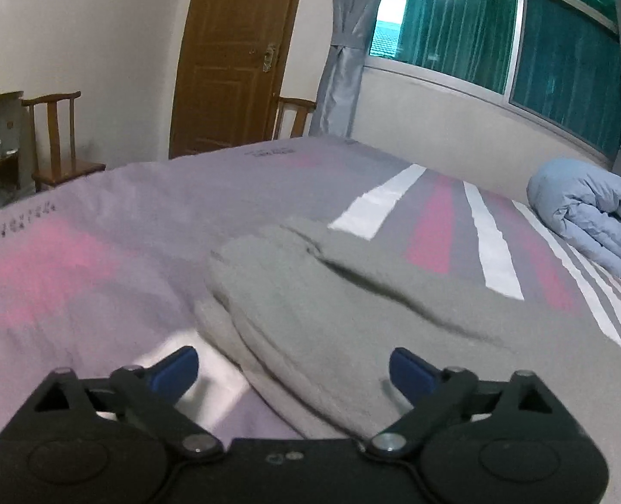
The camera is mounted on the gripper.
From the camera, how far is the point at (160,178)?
401 mm
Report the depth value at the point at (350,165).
735 mm
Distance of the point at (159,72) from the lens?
1694 mm
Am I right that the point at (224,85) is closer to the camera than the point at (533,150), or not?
no
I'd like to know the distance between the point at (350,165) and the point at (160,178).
458 mm
